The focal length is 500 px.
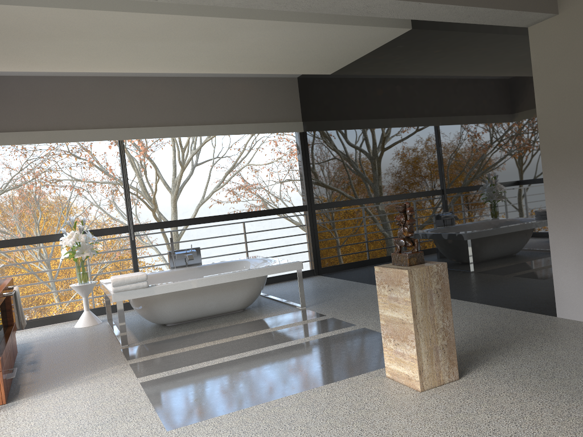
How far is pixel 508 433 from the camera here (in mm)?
2279

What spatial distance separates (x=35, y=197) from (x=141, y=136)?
31803 millimetres

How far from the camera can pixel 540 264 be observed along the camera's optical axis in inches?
162

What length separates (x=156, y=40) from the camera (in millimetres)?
4700

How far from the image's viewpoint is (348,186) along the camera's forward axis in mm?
6616

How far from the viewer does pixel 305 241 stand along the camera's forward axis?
9.72m

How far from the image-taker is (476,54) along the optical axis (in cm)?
448

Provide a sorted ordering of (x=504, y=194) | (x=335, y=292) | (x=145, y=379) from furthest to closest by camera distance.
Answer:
(x=335, y=292), (x=504, y=194), (x=145, y=379)

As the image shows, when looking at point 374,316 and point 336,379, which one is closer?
point 336,379

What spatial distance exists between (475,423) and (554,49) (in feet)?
9.37

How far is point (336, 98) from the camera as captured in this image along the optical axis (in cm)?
664

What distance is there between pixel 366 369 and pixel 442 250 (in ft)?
7.20

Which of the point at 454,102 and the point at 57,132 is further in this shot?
the point at 57,132

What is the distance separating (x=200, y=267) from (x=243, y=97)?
2.59 metres

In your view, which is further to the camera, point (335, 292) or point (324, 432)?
point (335, 292)

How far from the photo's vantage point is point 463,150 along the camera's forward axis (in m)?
4.74

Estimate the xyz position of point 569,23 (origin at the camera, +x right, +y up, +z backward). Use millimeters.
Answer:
(2023, 1388, -3679)

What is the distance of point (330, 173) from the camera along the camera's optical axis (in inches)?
276

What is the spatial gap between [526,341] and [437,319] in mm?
1040

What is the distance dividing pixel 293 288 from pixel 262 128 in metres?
2.33

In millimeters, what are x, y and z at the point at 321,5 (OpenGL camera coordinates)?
(184, 1260, -3056)

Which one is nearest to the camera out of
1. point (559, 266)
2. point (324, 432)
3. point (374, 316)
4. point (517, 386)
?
point (324, 432)

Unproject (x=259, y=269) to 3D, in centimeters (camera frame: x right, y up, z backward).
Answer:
(-33, -58, -521)
